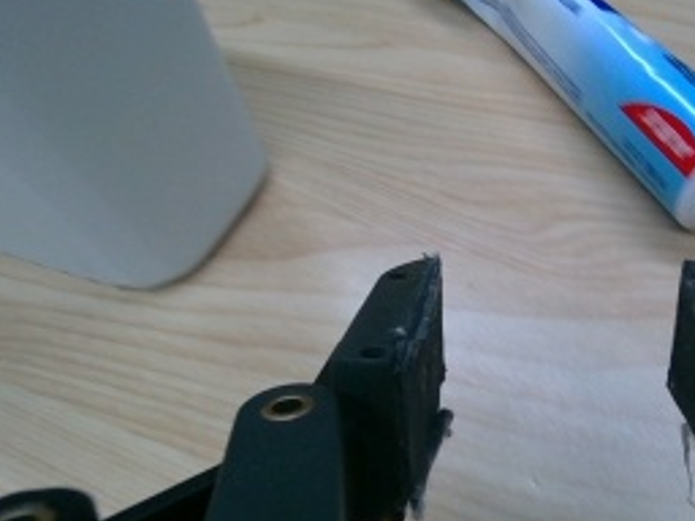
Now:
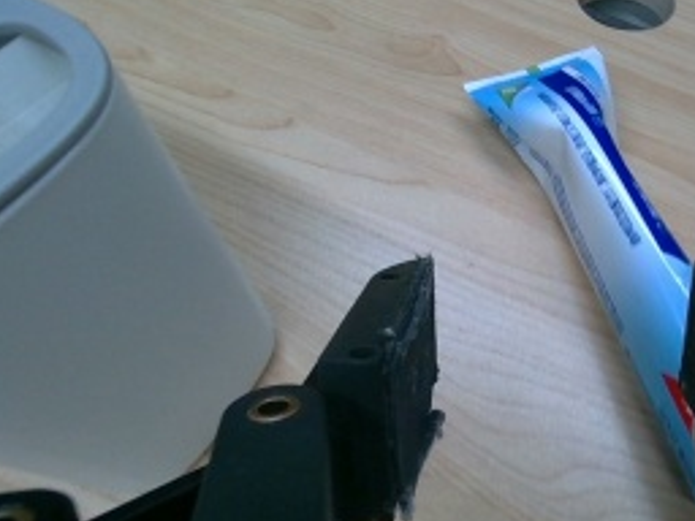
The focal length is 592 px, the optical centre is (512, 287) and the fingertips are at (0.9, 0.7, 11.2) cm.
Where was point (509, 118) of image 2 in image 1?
out of view
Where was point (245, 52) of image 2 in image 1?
out of view
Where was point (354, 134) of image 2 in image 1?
[317, 19]
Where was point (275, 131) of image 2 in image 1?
[246, 26]
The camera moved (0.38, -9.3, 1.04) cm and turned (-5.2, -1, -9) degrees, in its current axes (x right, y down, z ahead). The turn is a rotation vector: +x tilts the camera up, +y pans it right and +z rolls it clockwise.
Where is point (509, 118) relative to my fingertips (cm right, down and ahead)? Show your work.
Match in image 1: out of view, so can't triangulate
Depth by eye ~ 22.2 cm
Right of the camera = (x - centre x) * depth / focal length = (509 - 512) * 22.2 / 592 = -0.1 cm
Down from the camera = (y - centre y) * depth / focal length = (118 - 287) * 22.2 / 592 = -6.3 cm
Offset = (right, down, depth) - fingertips = (-0.1, -6.3, 22.2) - (0.9, 0.7, 11.2) = (-1.0, -7.0, 11.0) cm
Is that point where the fingertips would close? no
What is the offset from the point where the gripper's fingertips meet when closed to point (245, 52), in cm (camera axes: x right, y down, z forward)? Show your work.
Match in image 1: out of view, so can't triangulate
Depth by eye ~ 26.5 cm
Right of the camera = (x - centre x) * depth / focal length = (245 - 512) * 26.5 / 592 = -12.0 cm
Down from the camera = (y - centre y) * depth / focal length = (52 - 287) * 26.5 / 592 = -10.5 cm
Offset = (right, down, depth) - fingertips = (-12.0, -10.5, 26.5) - (0.9, 0.7, 11.2) = (-12.9, -11.2, 15.3) cm
Is that point where the fingertips would close? no
